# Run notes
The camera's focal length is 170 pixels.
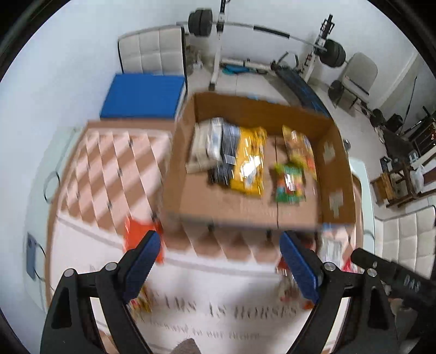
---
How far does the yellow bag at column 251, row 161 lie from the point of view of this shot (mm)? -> The camera sees the yellow bag at column 251, row 161 at a depth of 337 millimeters.
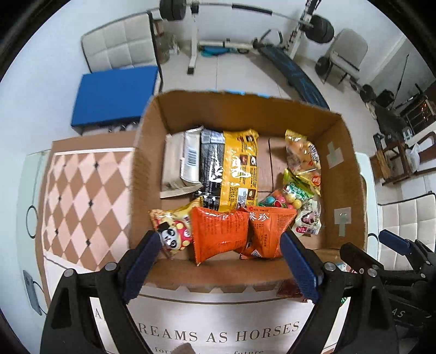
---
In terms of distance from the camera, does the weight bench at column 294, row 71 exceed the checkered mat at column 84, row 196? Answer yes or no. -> Yes.
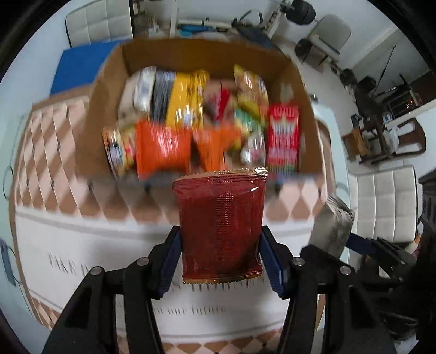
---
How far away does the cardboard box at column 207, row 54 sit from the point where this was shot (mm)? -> The z-distance from the camera to the cardboard box at column 207, row 54 is 241 millimeters.
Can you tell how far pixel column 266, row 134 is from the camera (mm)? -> The z-distance from the camera to pixel column 266, row 134 is 282 millimeters.
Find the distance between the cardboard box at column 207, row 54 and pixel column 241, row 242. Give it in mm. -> The cardboard box at column 207, row 54 and pixel column 241, row 242 are 312 millimeters apart.
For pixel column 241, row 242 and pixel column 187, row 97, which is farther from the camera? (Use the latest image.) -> Of pixel column 241, row 242 and pixel column 187, row 97, the one with the larger depth is pixel column 187, row 97.
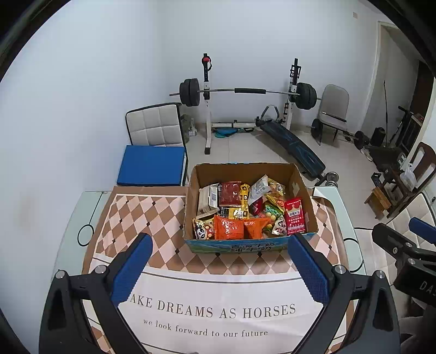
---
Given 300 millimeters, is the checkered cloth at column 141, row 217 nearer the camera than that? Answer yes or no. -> No.
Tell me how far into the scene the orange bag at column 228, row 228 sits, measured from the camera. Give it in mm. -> From the viewpoint of this photo, the orange bag at column 228, row 228 is 435 millimeters away.
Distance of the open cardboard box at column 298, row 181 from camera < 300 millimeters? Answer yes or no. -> No.
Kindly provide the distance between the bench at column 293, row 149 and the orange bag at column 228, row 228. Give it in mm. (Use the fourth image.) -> Measured in 3D, the distance from the bench at column 293, row 149 to the orange bag at column 228, row 228 is 1528 millimeters.
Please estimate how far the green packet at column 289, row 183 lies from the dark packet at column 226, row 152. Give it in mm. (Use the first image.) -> A string stretched from the green packet at column 289, row 183 to the dark packet at column 226, row 152 would measure 146 millimeters.
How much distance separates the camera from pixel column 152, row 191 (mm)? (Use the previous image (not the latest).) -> Along the camera's viewing axis, pixel column 152, row 191 is 276 millimeters out.
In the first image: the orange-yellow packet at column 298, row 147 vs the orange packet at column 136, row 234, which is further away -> Comparing how far the orange-yellow packet at column 298, row 147 and the orange packet at column 136, row 234 are from the camera, the farther is the orange-yellow packet.
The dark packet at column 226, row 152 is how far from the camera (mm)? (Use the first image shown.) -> The dark packet at column 226, row 152 lies at roughly 340 millimeters from the camera.
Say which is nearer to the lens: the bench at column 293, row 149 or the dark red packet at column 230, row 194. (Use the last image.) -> Of the bench at column 293, row 149 and the dark red packet at column 230, row 194, the lower depth value goes to the dark red packet.
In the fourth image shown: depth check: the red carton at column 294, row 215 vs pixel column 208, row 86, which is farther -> When the red carton at column 294, row 215 and pixel column 208, row 86 are compared by camera distance, the farther is pixel column 208, row 86.
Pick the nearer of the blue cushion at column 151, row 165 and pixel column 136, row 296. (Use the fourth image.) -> Looking at the blue cushion at column 151, row 165 and pixel column 136, row 296, what sits nearer the lens is pixel column 136, row 296.
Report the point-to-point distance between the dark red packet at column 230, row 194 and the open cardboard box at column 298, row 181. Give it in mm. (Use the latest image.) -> In the real scene, the dark red packet at column 230, row 194 and the open cardboard box at column 298, row 181 are separated by 220 millimeters, point to point.
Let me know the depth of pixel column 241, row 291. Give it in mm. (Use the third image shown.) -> The depth at pixel column 241, row 291 is 282 millimeters.
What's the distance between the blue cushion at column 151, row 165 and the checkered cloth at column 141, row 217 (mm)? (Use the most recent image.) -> The distance of the blue cushion at column 151, row 165 from the checkered cloth at column 141, row 217 is about 562 millimeters.
